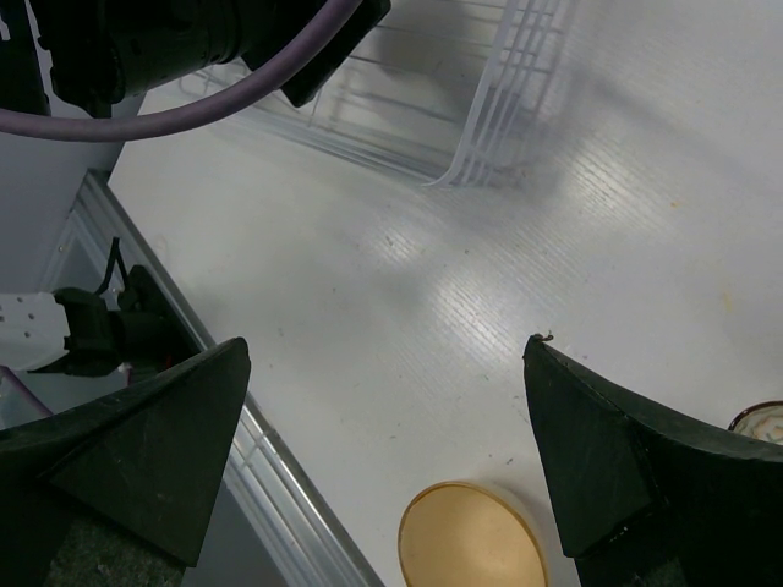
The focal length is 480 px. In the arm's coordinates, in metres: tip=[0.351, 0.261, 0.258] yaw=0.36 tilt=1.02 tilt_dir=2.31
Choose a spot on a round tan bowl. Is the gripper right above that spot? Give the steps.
Round tan bowl: pixel (463, 537)
Spot straight below the gripper: (567, 326)
Error right in the picture ~ -0.079 m
Error up in the picture ~ -0.168 m
Picture right, in the arm's axes = (cos(yaw), sin(yaw)) = (cos(0.36), sin(0.36)) = (0.936, 0.352)
Picture up, in the arm's axes = (-sin(yaw), cos(yaw)) = (-0.352, 0.936)
Move = error right * picture right + error up * picture up = -0.079 * (0.936, 0.352) + (-0.168) * (-0.352, 0.936) = (-0.015, -0.185) m
Goal = tip + move = (0.351, 0.261) + (-0.015, -0.185) = (0.336, 0.076) m
Distance to move = sqrt((-0.015)**2 + (-0.185)**2) = 0.186 m
Lined up (within 0.02 m)? 0.186 >= 0.02, so no
